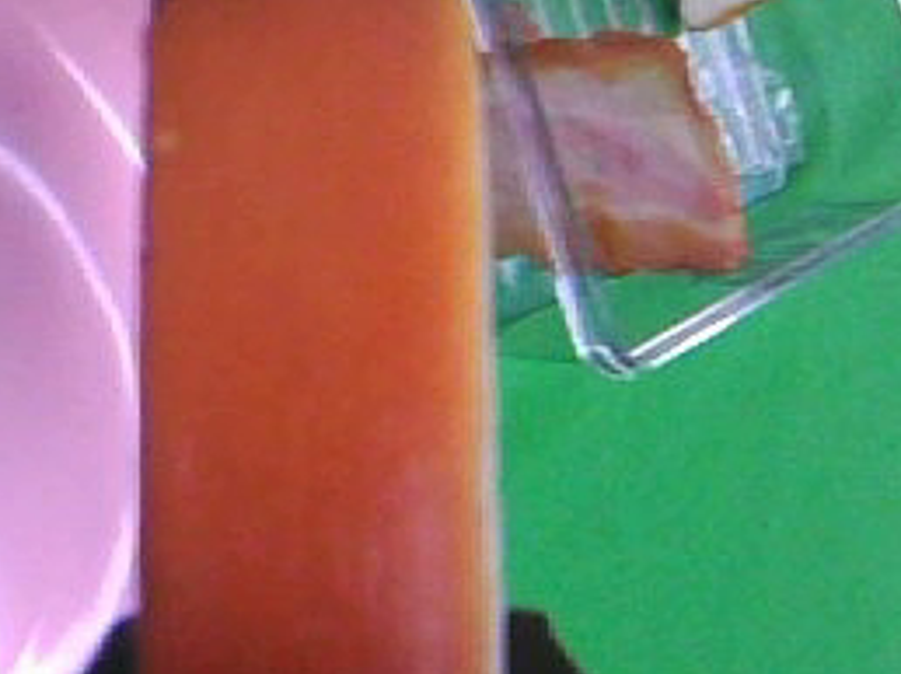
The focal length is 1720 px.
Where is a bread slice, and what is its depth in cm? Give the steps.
Position in the image: (316, 637)
Edges: (141, 565), (497, 565)
Size in the image = 497 − 141 = 356 px
True size ≈ 1.8 cm
Depth = focal length × true size ÷ size in the image = 1720 × 1.8 ÷ 356 = 8.7 cm
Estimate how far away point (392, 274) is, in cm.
8.8
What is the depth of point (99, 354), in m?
0.30
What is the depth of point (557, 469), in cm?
37.3
